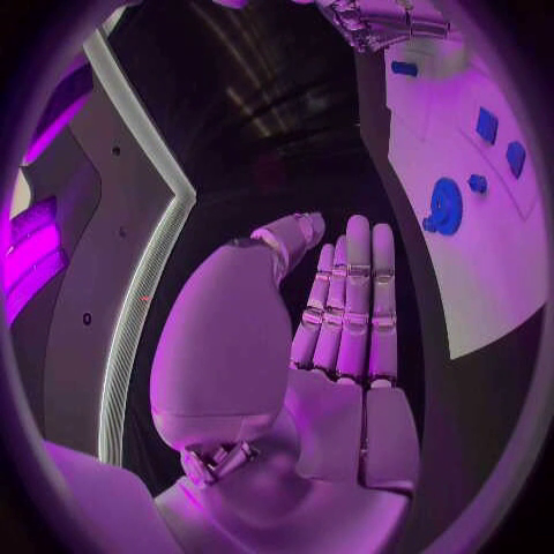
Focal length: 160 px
**The surface at <159, 151> — depth? Roughly is fine.**
about 1.2 m

**How far do you reckon the surface at <148, 197> is from the surface at <146, 278>? Roughly is fine.**
about 0.7 m

**If you measured straight from the surface at <169, 188> to the surface at <159, 151> with a ruler, what would you get? Roughly is fine.**
about 0.4 m

